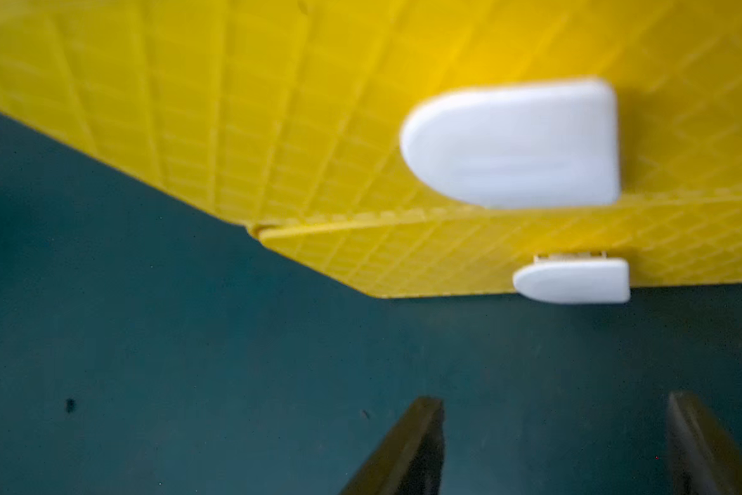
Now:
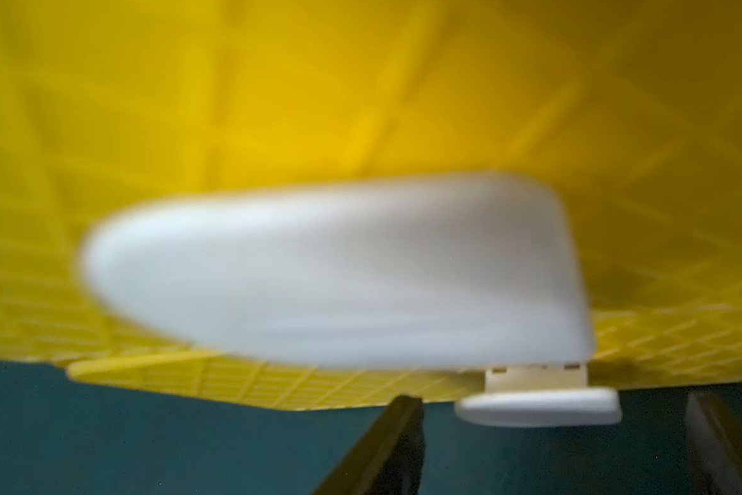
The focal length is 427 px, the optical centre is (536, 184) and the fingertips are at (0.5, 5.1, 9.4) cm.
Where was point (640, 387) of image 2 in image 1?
[644, 285]
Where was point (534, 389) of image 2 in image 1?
[571, 260]
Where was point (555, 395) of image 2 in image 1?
[585, 264]
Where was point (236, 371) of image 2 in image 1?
[365, 244]
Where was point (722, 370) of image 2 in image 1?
[705, 267]
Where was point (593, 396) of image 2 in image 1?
[611, 267]
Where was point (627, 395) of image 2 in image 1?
[634, 288]
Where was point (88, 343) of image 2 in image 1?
[293, 208]
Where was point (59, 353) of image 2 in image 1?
[268, 217]
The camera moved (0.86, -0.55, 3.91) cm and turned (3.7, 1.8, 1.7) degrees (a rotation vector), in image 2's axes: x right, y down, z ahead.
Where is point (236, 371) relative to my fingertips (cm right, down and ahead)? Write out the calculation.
In image 1: (365, 244)
Lens distortion: small
With the camera's turn undone = (365, 244) rotated by (-3.7, -1.8, -1.7) degrees = (349, 279)
Disparity in x = 349 - 236 = 113 px
Pixels from centre = 349 - 536 = -187 px
Depth = (focal length * move right - pixels from centre * move ahead) / disparity = (427 * 0.86 - (-187) * 3.91) / 113 = (367.22 - (-731.17)) / 113 = 1098.39 / 113 = 9.7 cm
Right of the camera ~ -6.9 cm
Down from the camera ~ 4.0 cm
From the fingertips = (right, down, depth) - fingertips = (-6.9, 4.0, 9.7) - (0.5, 5.1, 9.4) = (-7.4, -1.1, 0.3) cm
Between the fingers? no
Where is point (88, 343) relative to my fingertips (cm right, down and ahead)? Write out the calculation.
In image 1: (293, 208)
Lens distortion: small
With the camera's turn undone = (293, 208) rotated by (-3.7, -1.8, -1.7) degrees = (275, 244)
Disparity in x = 275 - 88 = 187 px
Pixels from centre = 275 - 536 = -261 px
Depth = (focal length * move right - pixels from centre * move ahead) / disparity = (427 * 0.86 - (-261) * 3.91) / 187 = (367.22 - (-1020.51)) / 187 = 1387.73 / 187 = 7.4 cm
Right of the camera ~ -7.8 cm
Down from the camera ~ 2.6 cm
From the fingertips = (right, down, depth) - fingertips = (-7.8, 2.6, 7.4) - (0.5, 5.1, 9.4) = (-8.3, -2.5, -2.0) cm
Between the fingers? no
